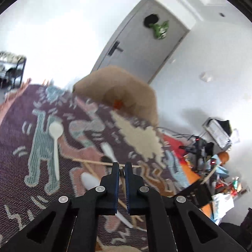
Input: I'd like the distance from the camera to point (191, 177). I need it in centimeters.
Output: 49 centimeters
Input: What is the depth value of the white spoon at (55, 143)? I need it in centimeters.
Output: 23 centimeters
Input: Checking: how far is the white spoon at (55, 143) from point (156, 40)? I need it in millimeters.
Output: 1761 millimeters
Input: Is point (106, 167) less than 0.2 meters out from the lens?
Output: No
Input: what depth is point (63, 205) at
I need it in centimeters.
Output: 6 centimeters
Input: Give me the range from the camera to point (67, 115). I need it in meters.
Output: 0.33 meters
